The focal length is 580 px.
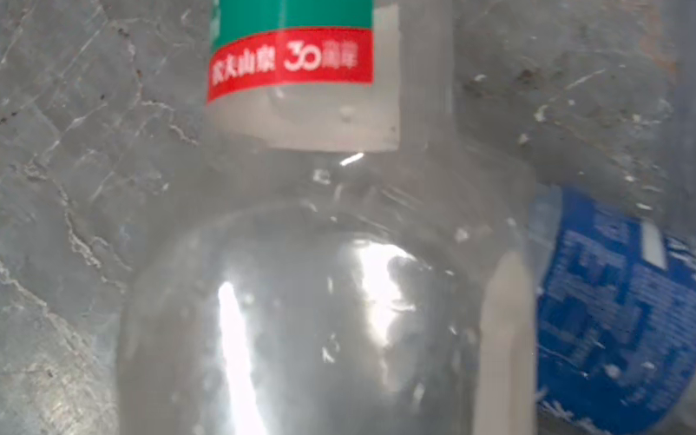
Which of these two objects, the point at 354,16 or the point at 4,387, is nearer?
the point at 354,16

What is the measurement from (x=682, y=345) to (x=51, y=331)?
0.676 ft

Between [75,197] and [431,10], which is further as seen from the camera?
[75,197]

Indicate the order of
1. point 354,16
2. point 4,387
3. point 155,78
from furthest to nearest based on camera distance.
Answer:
point 155,78
point 4,387
point 354,16

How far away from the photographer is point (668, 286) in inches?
6.36

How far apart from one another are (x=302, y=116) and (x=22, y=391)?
0.181m

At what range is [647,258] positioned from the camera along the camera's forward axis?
0.537 ft

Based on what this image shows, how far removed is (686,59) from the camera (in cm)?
23.7

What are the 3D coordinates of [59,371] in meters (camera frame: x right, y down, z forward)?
(-0.105, 0.052, 0.211)

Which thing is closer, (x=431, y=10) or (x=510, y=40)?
(x=431, y=10)

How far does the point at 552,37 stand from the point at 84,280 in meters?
0.213

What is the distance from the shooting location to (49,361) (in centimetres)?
21.2

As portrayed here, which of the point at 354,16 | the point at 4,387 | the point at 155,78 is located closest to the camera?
the point at 354,16

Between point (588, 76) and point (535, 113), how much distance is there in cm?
2.9

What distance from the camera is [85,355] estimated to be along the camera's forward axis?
213 mm

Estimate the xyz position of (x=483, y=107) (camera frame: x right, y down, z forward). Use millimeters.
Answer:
(56, -43, 242)

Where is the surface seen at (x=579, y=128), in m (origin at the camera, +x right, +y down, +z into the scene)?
(0.095, -0.034, 0.241)

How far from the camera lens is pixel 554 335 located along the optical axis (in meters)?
0.162

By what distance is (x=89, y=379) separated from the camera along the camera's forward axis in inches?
8.30

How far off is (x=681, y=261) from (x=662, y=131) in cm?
9.6

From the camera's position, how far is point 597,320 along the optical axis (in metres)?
0.159

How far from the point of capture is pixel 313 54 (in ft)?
0.281

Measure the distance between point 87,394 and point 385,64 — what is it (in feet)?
0.581
